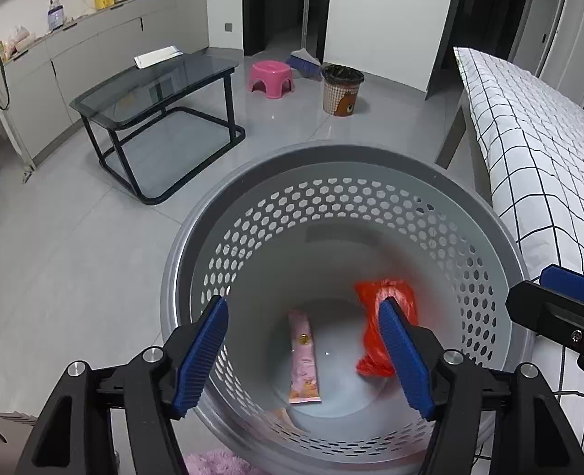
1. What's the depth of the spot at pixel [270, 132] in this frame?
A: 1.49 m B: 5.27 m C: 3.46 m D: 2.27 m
A: 1.49 m
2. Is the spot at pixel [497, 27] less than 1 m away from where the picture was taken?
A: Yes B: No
B: No
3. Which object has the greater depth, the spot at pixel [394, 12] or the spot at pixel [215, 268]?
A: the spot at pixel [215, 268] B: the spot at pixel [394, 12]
B: the spot at pixel [394, 12]
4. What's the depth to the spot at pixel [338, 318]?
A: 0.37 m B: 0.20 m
A: 0.37 m
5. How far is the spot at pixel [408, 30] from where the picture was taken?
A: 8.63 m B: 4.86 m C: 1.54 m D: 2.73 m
C: 1.54 m
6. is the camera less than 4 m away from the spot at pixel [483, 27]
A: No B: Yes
B: Yes
